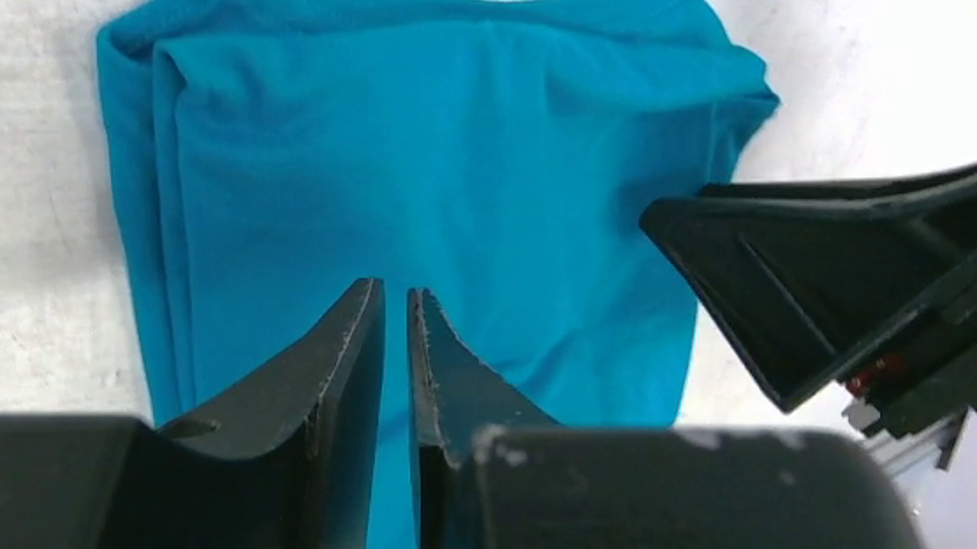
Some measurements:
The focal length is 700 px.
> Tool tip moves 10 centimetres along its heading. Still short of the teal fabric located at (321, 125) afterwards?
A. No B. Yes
A
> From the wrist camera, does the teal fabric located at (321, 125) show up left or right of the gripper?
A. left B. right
A
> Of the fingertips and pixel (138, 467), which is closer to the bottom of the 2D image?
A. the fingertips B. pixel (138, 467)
B
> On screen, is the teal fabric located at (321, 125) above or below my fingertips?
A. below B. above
B
